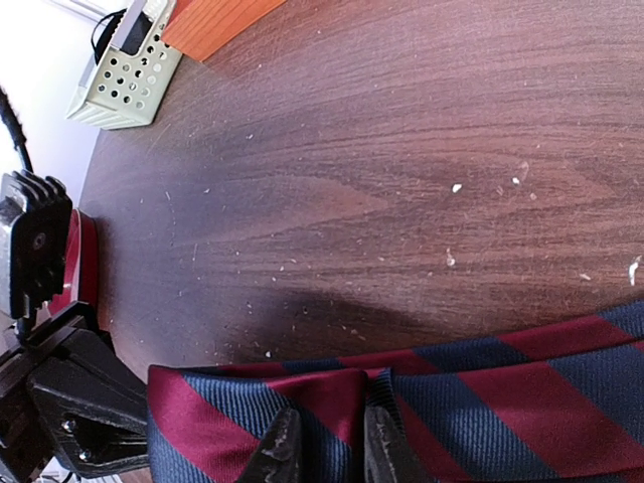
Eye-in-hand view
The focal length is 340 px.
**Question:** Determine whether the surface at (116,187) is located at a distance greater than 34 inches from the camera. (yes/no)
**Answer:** no

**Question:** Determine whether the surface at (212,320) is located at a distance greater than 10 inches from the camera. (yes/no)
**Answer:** no

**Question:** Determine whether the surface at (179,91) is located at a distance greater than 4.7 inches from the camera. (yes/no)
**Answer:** yes

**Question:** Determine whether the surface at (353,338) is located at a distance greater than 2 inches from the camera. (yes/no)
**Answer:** yes

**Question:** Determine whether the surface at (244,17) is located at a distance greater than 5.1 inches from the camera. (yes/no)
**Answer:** yes

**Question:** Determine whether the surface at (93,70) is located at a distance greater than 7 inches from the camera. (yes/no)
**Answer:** yes

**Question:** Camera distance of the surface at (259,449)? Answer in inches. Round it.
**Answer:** 3 inches

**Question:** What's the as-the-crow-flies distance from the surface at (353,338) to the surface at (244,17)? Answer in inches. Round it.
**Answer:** 10 inches

